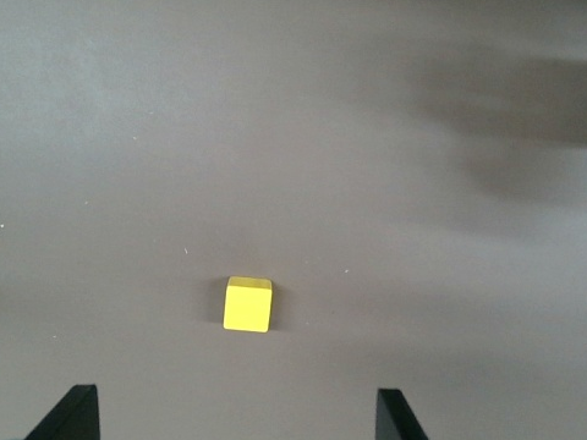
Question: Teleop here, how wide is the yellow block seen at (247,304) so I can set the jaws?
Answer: 2.0 in

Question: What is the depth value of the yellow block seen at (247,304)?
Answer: 20.5 in

